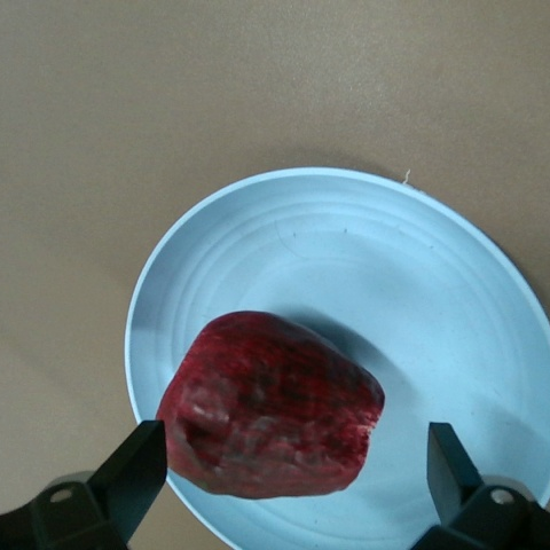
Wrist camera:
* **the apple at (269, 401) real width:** 7.3 centimeters
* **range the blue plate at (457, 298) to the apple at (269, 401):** 8.6 centimeters
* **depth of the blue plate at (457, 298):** 18.1 centimeters
